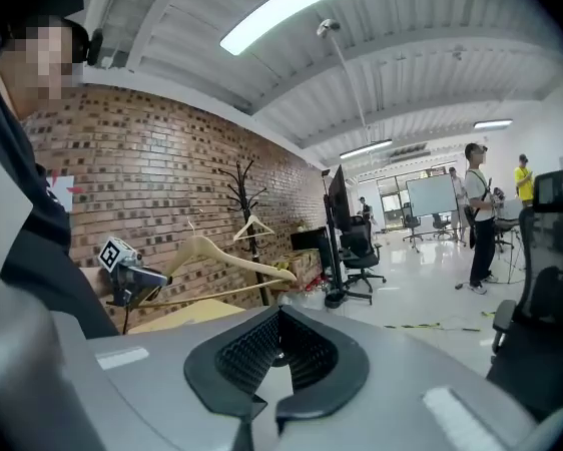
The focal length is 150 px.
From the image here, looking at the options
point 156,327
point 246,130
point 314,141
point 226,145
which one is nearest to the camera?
point 156,327

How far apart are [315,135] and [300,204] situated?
5.171ft

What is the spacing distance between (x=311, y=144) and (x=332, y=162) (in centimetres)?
148.7

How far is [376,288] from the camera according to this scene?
6.247 ft

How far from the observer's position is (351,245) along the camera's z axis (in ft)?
7.930

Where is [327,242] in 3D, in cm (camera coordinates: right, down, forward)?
(64.6, 23.1, 207.7)

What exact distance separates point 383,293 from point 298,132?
3.049 m

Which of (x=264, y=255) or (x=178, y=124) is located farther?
(x=264, y=255)

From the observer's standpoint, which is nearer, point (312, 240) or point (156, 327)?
point (156, 327)

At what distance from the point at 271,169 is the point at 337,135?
5.415ft

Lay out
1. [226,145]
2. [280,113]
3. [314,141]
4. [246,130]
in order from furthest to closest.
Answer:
[314,141] → [280,113] → [246,130] → [226,145]

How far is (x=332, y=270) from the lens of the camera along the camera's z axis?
81.69 inches

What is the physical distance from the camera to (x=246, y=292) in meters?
1.344

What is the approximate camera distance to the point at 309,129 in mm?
2603

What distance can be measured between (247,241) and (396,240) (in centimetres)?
503.9

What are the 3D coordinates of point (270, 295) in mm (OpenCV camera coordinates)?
(-116, 770, 1566)

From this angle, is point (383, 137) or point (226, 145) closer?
point (226, 145)

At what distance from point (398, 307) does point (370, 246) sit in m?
1.100

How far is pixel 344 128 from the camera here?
2.477 m

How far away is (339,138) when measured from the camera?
3.050m

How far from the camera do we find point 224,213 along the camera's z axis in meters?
1.296

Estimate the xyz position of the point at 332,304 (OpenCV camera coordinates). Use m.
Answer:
(0.517, 0.795, 1.377)

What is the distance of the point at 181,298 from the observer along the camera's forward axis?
0.863 m
